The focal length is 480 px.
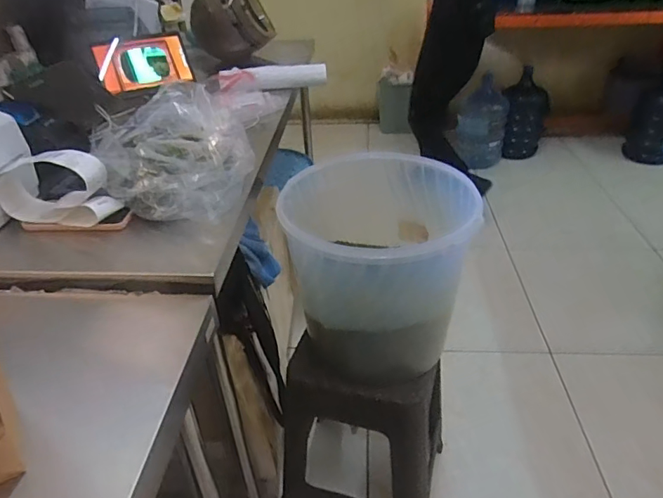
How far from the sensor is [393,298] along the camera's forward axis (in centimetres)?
74.3

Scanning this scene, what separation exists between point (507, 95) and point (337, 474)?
2170 millimetres

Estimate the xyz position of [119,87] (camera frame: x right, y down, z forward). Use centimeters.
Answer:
(-57.7, -43.7, 130.3)

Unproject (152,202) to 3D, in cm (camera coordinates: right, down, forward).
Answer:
(-28.7, -7.4, 76.8)

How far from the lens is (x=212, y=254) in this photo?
79.1cm

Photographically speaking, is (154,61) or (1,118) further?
(154,61)

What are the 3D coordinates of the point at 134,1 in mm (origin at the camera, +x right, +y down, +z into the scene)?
(-569, -714, 1390)

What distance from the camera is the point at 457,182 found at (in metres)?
0.882

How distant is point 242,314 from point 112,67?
0.839 metres

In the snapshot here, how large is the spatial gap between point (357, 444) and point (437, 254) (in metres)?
0.835

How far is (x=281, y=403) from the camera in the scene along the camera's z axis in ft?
3.399

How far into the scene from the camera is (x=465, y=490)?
4.169 feet

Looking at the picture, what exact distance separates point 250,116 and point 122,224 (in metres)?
0.489

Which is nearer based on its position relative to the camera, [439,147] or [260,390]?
[260,390]

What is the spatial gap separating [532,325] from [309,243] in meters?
1.251

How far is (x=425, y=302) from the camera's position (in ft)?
2.547

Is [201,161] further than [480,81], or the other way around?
[480,81]

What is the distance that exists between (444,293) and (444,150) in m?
1.602

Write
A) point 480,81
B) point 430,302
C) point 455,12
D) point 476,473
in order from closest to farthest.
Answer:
1. point 430,302
2. point 476,473
3. point 455,12
4. point 480,81

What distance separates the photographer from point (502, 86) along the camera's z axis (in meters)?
2.591

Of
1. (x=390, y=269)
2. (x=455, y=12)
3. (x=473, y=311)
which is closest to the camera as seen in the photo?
(x=390, y=269)

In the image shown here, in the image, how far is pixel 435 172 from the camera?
0.923m

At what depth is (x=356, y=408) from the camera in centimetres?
91.5
